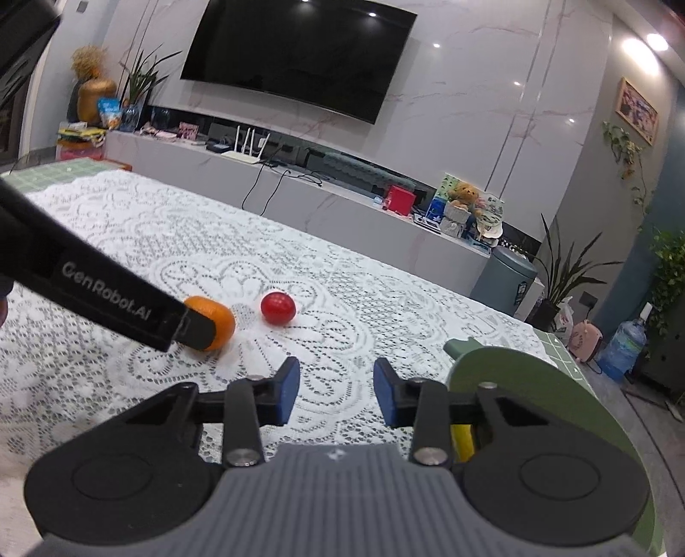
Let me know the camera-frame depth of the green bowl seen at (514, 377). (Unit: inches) 8.7in.
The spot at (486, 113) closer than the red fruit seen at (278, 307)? No.
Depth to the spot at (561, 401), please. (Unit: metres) 0.212m.
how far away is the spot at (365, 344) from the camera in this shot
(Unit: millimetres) 315mm.
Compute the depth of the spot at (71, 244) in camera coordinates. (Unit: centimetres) 6.2cm.
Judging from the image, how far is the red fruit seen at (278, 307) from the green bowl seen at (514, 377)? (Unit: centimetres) 21.0cm.
